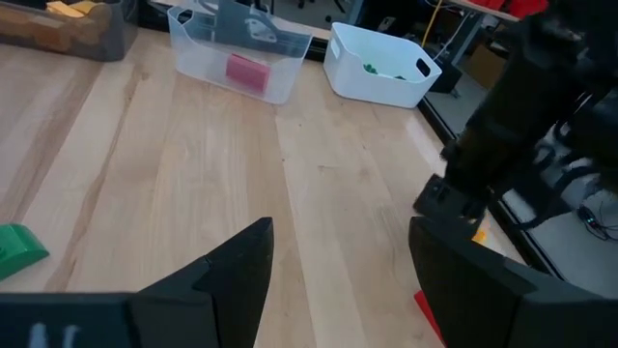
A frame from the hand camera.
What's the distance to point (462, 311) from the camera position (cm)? 7.5
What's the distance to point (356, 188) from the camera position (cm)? 37.9
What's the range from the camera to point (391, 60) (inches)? 23.9
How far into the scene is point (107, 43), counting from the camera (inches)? 15.4
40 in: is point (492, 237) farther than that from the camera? No
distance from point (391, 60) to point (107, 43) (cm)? 46.9
